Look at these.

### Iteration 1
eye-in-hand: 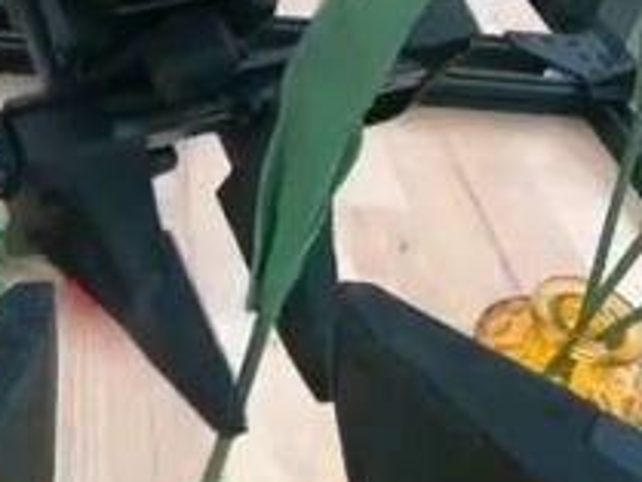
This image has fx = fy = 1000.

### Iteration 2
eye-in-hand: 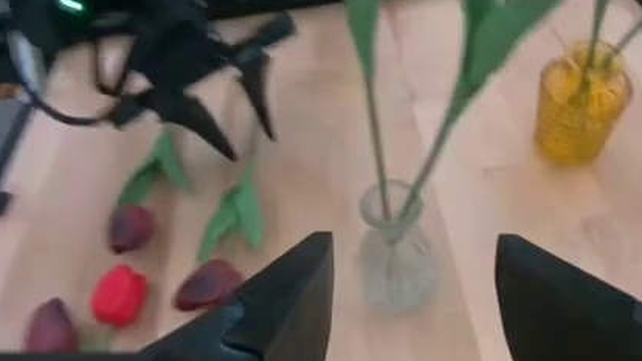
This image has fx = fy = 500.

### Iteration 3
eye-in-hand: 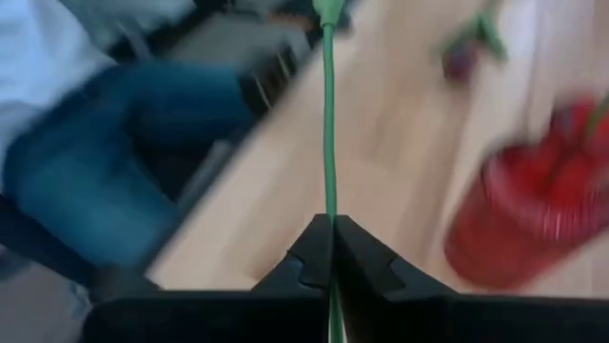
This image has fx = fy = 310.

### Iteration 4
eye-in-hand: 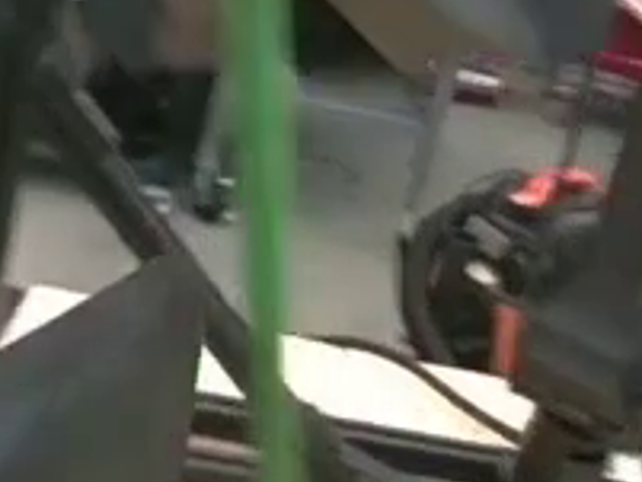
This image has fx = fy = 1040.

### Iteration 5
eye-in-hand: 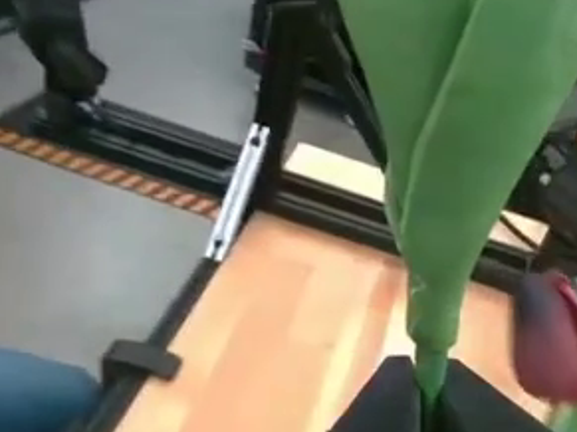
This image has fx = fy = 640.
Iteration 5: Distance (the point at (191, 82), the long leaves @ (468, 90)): 2907 millimeters
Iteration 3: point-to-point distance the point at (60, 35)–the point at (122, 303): 745 millimeters
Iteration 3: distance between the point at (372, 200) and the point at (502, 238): 106 millimeters
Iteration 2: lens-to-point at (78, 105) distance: 589 millimeters
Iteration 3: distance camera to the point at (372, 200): 246 millimeters
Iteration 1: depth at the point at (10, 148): 230 millimeters
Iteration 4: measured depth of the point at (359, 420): 677 millimeters
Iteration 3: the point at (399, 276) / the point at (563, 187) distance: 115 millimeters
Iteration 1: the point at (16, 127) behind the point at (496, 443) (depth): 152 millimeters
